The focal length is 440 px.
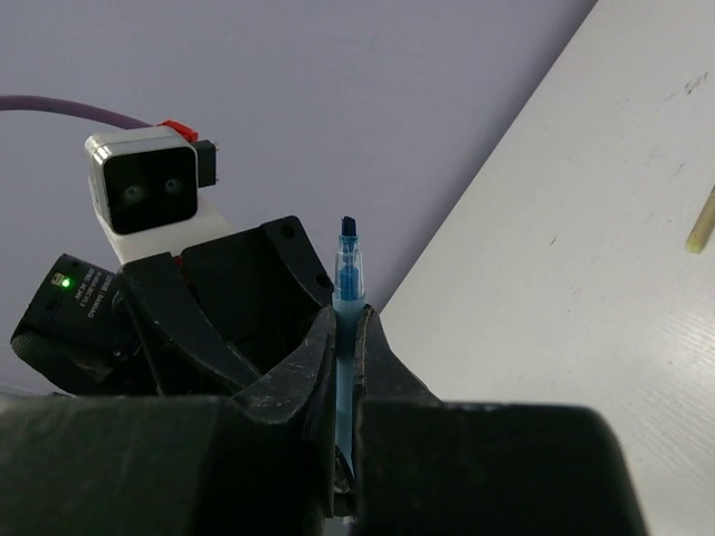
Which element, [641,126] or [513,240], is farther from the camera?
[513,240]

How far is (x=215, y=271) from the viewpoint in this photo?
0.671 ft

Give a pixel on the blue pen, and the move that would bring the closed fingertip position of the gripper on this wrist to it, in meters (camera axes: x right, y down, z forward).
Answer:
[350,273], offset (0.000, -0.016, -0.012)

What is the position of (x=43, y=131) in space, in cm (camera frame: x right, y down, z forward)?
(-39.3, -16.3, 52.9)

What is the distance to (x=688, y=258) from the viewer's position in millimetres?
394

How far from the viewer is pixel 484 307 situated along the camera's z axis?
0.574m

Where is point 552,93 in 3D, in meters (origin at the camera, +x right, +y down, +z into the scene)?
(0.280, -0.259, 0.655)

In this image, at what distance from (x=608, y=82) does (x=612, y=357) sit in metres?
0.376

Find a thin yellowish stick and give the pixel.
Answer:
(702, 222)

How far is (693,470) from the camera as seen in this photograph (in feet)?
1.069

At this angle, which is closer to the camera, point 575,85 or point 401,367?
point 401,367

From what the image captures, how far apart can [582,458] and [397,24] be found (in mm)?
688

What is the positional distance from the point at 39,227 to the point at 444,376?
565 millimetres

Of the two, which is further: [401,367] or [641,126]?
[641,126]

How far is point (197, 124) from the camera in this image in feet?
1.911

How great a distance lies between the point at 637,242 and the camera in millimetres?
441

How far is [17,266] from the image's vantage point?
1.896 ft

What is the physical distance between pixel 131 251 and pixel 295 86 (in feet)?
1.551

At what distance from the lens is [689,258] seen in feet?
1.290
